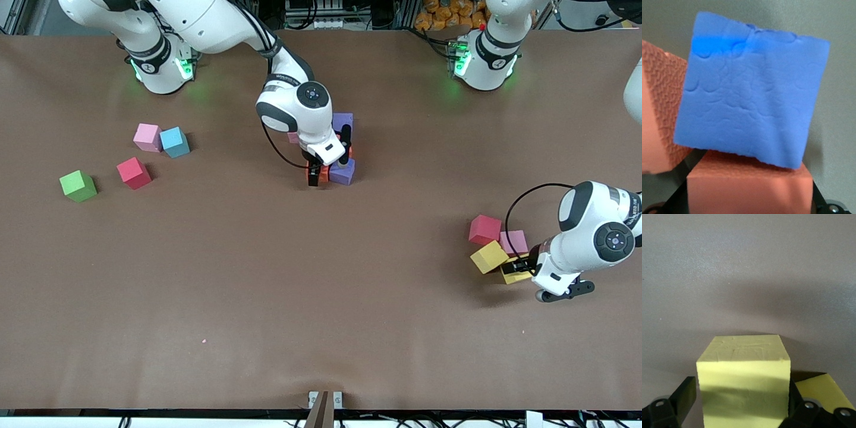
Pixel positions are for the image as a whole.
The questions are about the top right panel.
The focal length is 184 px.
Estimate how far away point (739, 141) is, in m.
0.09
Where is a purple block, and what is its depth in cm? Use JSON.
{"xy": [751, 95], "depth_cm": 8.3}
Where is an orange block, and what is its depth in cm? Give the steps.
Location: (748, 194)
Edge pixels: (687, 188), (812, 188)
Apparent span = 812 - 687 = 125 px
Physical span ≈ 6.1 cm
Distance from the camera = focal length · physical span / apparent span = 184 · 6.1 / 125 = 9.0 cm
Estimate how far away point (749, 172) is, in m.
0.09
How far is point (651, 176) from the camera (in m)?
0.14
